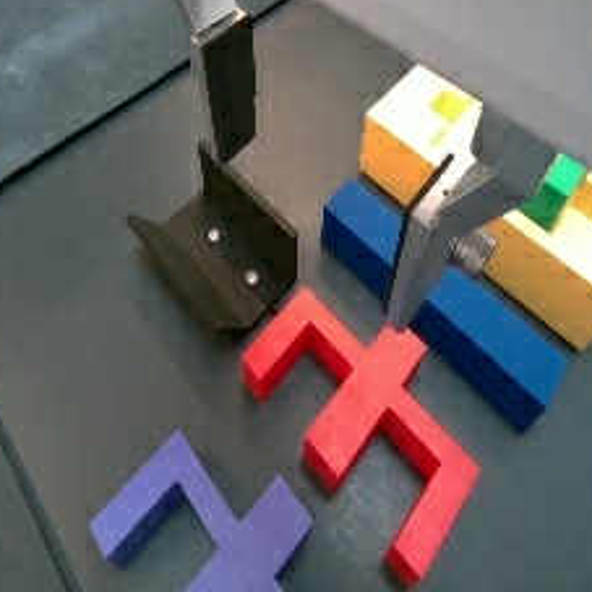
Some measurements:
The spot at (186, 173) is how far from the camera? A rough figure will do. Close to 41 centimetres.
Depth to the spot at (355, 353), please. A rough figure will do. 30 centimetres or so.
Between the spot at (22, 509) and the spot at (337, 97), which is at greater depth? Probably the spot at (337, 97).
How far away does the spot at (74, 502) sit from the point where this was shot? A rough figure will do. Estimated at 27 centimetres.
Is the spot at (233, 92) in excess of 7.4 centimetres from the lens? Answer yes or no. Yes
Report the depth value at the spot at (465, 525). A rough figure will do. Close to 27 centimetres.
